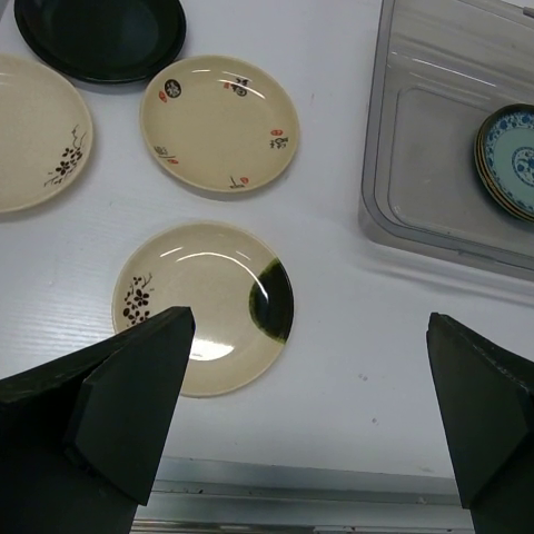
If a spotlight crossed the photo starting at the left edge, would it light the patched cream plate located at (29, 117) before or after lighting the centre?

before

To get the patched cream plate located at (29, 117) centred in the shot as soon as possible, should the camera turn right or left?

left

